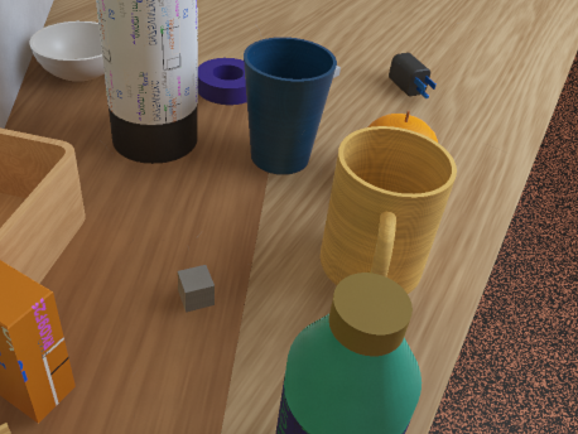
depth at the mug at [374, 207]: 37 cm.
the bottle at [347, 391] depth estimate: 23 cm.
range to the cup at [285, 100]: 45 cm.
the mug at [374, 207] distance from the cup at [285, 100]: 13 cm.
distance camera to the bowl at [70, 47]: 62 cm.
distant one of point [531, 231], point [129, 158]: Point [531, 231].
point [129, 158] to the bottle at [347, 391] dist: 34 cm.
